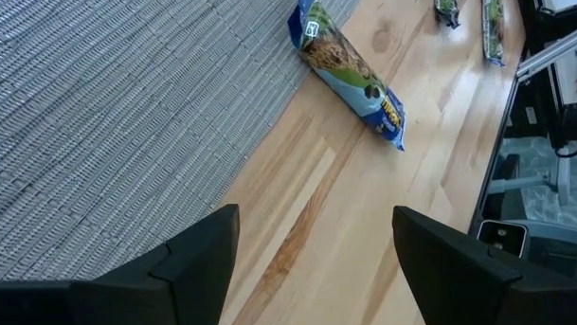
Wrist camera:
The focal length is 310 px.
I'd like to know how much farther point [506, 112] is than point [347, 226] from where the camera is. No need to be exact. around 235mm
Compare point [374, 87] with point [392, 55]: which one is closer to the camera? point [374, 87]
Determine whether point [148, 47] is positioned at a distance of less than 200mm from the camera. yes
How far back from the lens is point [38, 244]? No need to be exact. around 107mm
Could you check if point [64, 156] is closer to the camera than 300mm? yes
